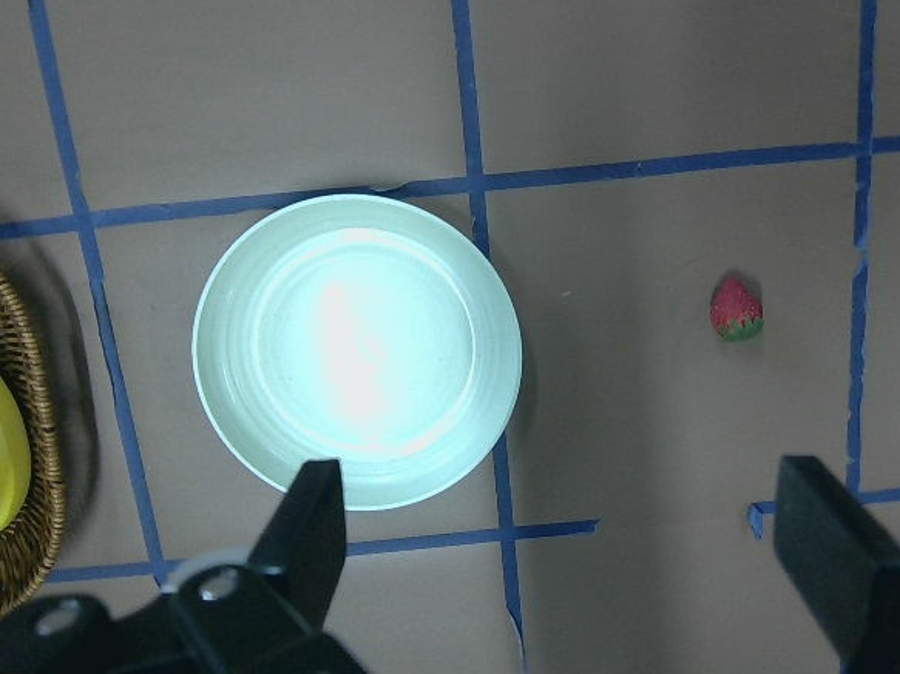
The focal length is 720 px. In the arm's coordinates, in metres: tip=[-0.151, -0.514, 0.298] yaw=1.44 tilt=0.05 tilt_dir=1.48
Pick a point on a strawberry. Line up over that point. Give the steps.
Strawberry: at (735, 310)
Spot straight below the gripper: (510, 266)
Gap right in the picture ~ 0.137 m
Gap up in the picture ~ -0.026 m
Picture right, in the arm's axes = (cos(yaw), sin(yaw)) = (cos(1.44), sin(1.44)) = (0.130, 0.991)
Picture up, in the arm's axes = (-sin(yaw), cos(yaw)) = (-0.991, 0.130)
Move = gap right * picture right + gap up * picture up = 0.137 * (0.130, 0.991) + (-0.026) * (-0.991, 0.130) = (0.044, 0.132) m
Target = tip + move = (-0.151, -0.514) + (0.044, 0.132) = (-0.107, -0.382) m
Length of the move = sqrt(0.044**2 + 0.132**2) = 0.139 m
Lined up to begin with (within 0.02 m)? 0.139 >= 0.02, so no
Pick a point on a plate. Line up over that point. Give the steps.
Plate: at (358, 338)
Spot straight below the gripper: (510, 266)
Gap right in the picture ~ -0.096 m
Gap up in the picture ~ -0.043 m
Picture right, in the arm's axes = (cos(yaw), sin(yaw)) = (cos(1.44), sin(1.44)) = (0.130, 0.991)
Picture up, in the arm's axes = (-sin(yaw), cos(yaw)) = (-0.991, 0.130)
Move = gap right * picture right + gap up * picture up = -0.096 * (0.130, 0.991) + (-0.043) * (-0.991, 0.130) = (0.030, -0.101) m
Target = tip + move = (-0.151, -0.514) + (0.030, -0.101) = (-0.121, -0.615) m
Length of the move = sqrt(0.030**2 + (-0.101)**2) = 0.105 m
Lined up to begin with (within 0.02 m)? 0.105 >= 0.02, so no
